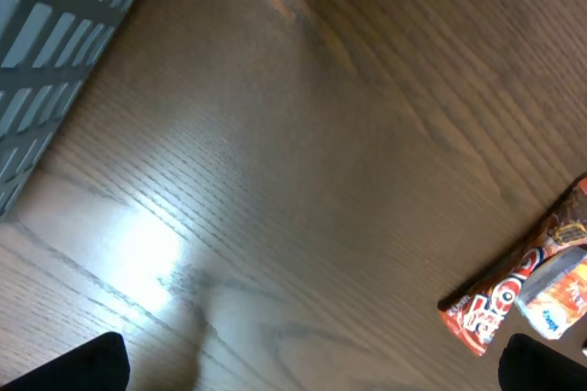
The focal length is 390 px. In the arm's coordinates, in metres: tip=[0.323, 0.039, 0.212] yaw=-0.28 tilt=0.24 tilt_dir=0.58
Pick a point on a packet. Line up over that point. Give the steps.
Packet: pixel (581, 222)
Where the gripper would land: (266, 183)
Offset right in the image ≈ 0.255 m
Offset up in the image ≈ -0.031 m
Image right, in the arm's axes = (cos(yaw), sin(yaw)) = (cos(-0.28), sin(-0.28)) = (0.961, -0.276)
Image up, in the arm's axes = (-sin(yaw), cos(yaw)) = (0.276, 0.961)
Move = offset right · image right + offset up · image up = 0.255 · (0.961, -0.276) + (-0.031) · (0.276, 0.961) = (0.236, -0.100) m
Goal = tip + move = (0.323, 0.039) + (0.236, -0.100) = (0.559, -0.061) m
Length of the move = √(0.236² + (-0.100)²) = 0.256 m
Lined up before moving (within 0.02 m)? 0.256 ≥ 0.02, so no
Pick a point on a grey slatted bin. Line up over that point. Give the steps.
Grey slatted bin: pixel (13, 50)
Where the gripper would land: (266, 183)
Offset right in the image ≈ -0.102 m
Offset up in the image ≈ 0.080 m
Image right, in the arm's axes = (cos(yaw), sin(yaw)) = (cos(-0.28), sin(-0.28)) = (0.961, -0.276)
Image up, in the arm's axes = (-sin(yaw), cos(yaw)) = (0.276, 0.961)
Move = offset right · image right + offset up · image up = -0.102 · (0.961, -0.276) + 0.080 · (0.276, 0.961) = (-0.076, 0.105) m
Goal = tip + move = (0.323, 0.039) + (-0.076, 0.105) = (0.247, 0.144) m
Length of the move = √((-0.076)² + 0.105²) = 0.130 m
Lined up before moving (within 0.02 m)? 0.130 ≥ 0.02, so no
